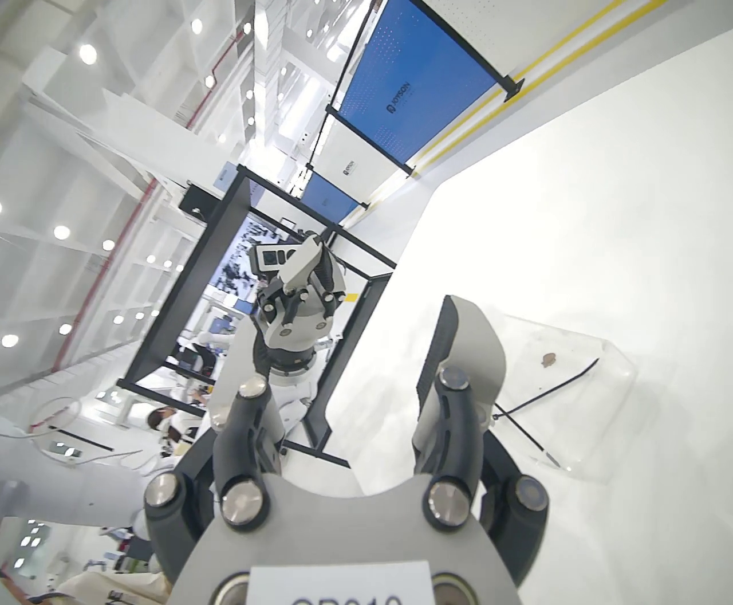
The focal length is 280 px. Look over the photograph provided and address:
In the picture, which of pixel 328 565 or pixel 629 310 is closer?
pixel 328 565

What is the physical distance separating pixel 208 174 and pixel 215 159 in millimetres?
128

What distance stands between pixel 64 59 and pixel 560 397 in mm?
2859

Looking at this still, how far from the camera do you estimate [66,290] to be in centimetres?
289.4

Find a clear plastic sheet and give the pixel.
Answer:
(573, 344)

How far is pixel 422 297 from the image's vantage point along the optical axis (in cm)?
48.0

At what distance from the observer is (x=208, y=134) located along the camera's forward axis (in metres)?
3.359

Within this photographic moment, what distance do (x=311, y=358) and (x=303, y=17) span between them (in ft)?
15.176

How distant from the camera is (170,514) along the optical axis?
0.061 metres

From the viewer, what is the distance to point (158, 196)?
3168 mm

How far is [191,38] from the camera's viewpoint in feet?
8.391

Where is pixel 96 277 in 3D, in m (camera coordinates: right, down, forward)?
(-3.140, -0.106, 3.258)

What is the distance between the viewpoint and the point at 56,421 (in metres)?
2.812

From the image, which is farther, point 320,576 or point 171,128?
point 171,128

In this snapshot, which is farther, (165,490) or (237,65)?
(237,65)

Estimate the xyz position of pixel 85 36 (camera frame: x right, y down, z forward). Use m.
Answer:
(-1.857, -1.689, 1.689)

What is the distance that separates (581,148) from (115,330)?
5051mm

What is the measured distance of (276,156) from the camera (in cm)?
414.1
